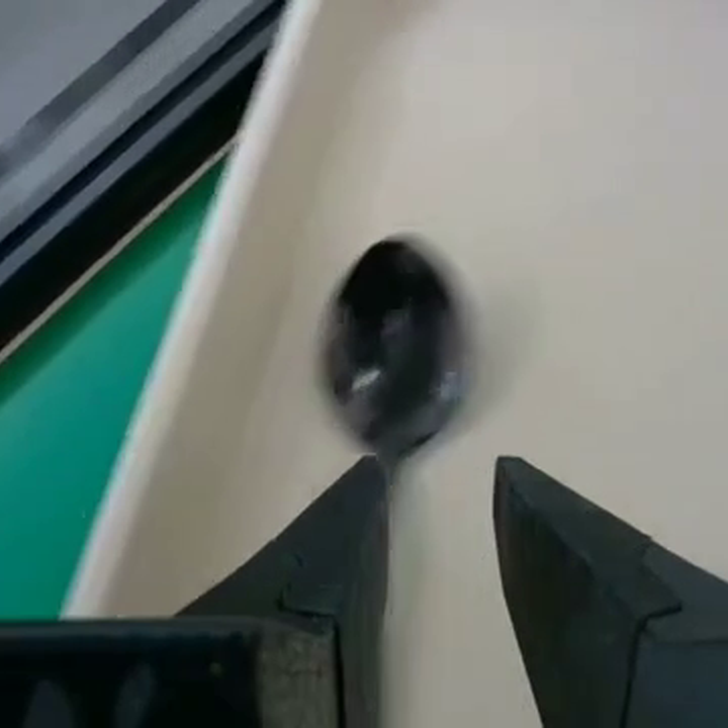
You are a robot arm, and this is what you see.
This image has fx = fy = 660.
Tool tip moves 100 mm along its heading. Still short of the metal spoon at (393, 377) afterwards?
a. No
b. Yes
a
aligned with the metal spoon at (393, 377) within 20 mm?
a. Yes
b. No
a
